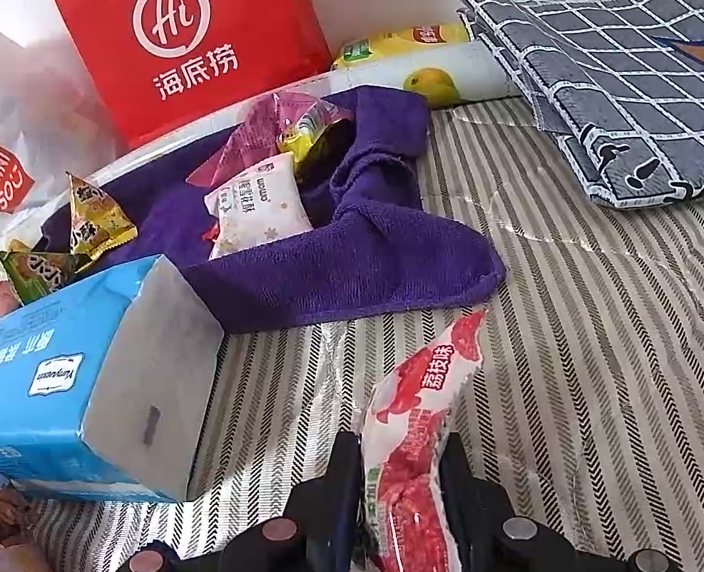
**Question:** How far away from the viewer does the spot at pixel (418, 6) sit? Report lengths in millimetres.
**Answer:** Roughly 415 millimetres.

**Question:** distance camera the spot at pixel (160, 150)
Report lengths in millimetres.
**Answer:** Roughly 368 millimetres.

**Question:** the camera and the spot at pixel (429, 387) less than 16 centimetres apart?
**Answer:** Yes.

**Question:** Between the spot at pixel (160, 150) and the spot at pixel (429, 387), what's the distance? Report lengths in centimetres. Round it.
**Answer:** Roughly 37 centimetres.

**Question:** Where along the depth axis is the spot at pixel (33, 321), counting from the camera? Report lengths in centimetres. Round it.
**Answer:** Roughly 16 centimetres.

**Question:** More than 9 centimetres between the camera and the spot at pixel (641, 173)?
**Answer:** Yes.

